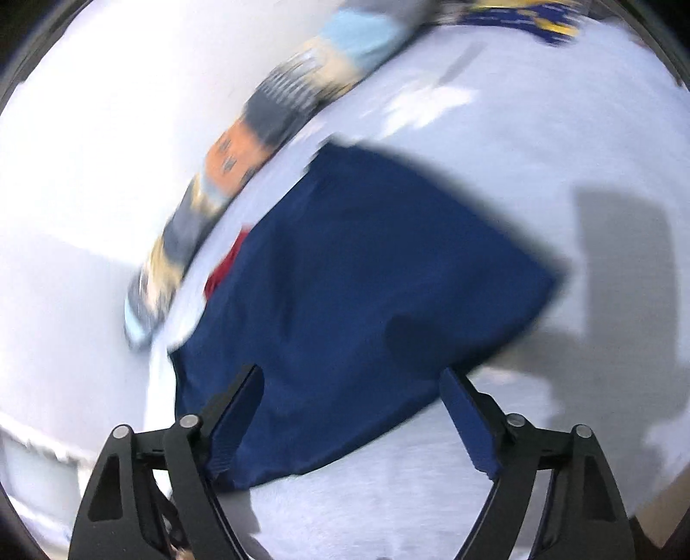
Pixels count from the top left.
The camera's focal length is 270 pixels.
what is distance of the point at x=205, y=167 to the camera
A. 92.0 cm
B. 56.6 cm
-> B. 56.6 cm
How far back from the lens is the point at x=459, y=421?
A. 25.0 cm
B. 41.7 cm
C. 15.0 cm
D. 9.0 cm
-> D. 9.0 cm
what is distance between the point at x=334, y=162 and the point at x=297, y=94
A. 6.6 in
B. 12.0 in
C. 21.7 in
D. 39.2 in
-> B. 12.0 in
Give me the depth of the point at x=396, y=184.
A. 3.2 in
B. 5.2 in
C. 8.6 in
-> C. 8.6 in
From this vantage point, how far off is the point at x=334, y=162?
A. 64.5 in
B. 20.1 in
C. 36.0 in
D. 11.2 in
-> D. 11.2 in
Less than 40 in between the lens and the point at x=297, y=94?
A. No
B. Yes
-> B. Yes
